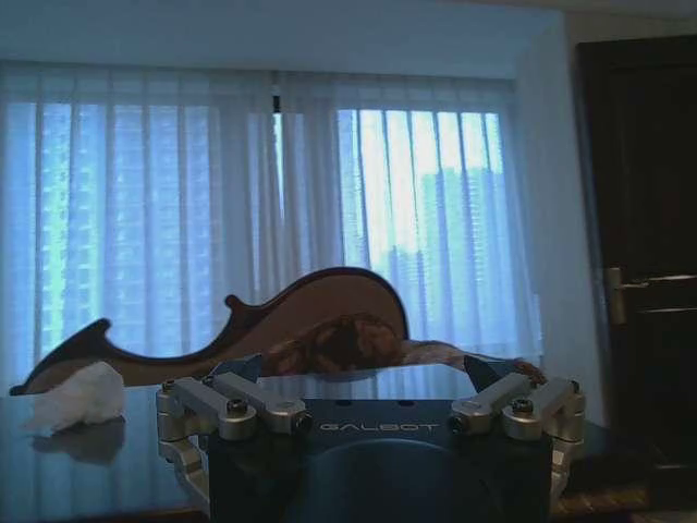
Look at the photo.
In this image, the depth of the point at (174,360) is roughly 1849 mm.
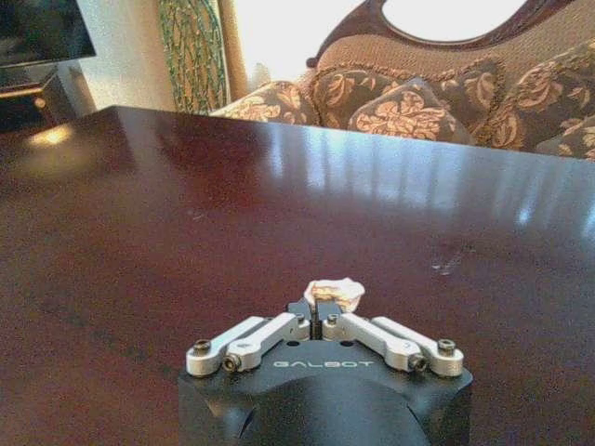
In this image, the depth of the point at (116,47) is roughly 2389 mm.
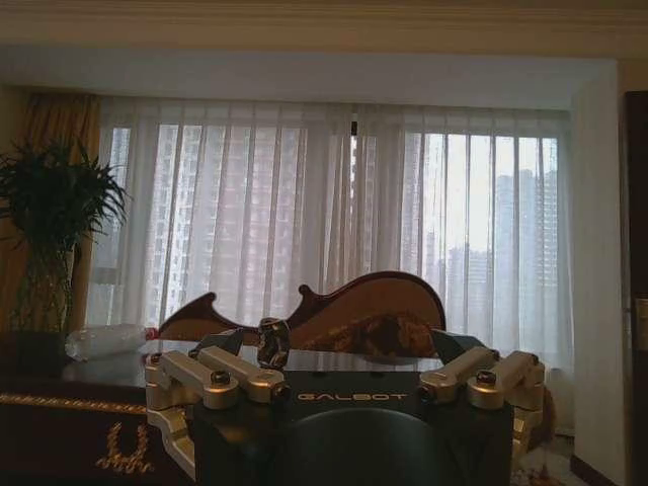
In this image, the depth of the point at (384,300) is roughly 2253 mm.
